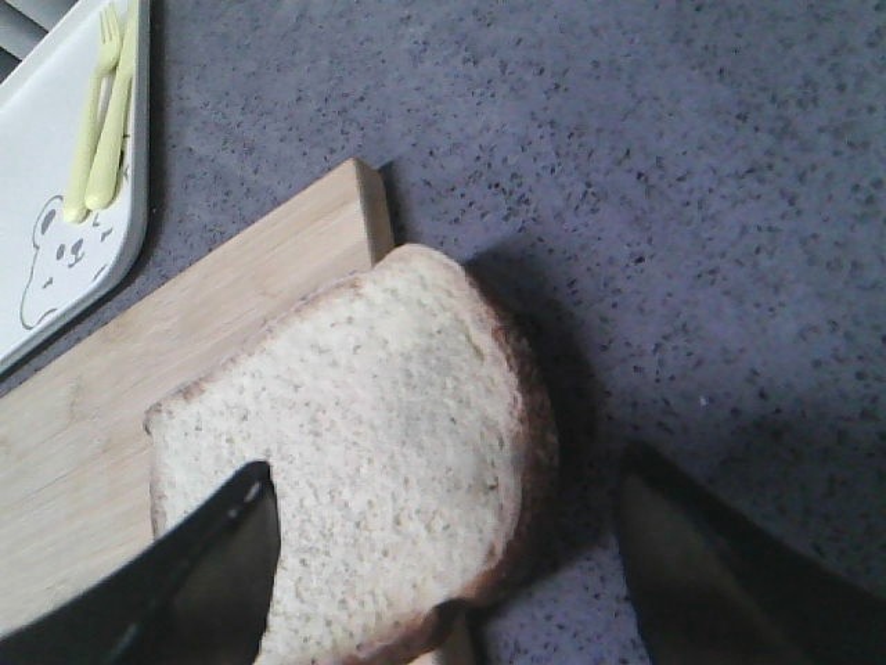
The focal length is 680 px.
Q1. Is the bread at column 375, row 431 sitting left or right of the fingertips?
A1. Left

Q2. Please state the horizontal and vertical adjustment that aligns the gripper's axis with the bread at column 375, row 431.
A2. Left 2.0 cm, down 2.2 cm

